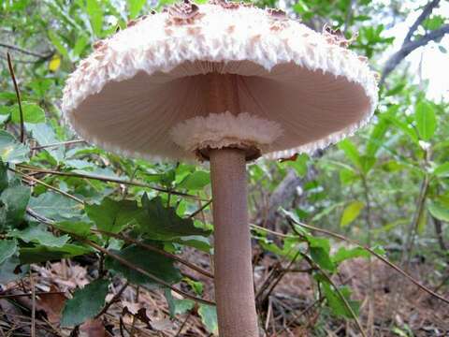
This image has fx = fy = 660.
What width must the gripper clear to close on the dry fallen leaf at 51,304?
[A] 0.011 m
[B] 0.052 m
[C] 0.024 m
[C] 0.024 m
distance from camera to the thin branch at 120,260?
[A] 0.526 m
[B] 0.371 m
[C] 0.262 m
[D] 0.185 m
[B] 0.371 m
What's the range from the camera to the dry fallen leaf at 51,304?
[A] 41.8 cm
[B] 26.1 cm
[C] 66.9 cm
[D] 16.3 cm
[A] 41.8 cm
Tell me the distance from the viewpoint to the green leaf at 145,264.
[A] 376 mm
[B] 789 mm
[A] 376 mm
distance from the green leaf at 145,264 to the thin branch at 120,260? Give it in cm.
1.5 cm.
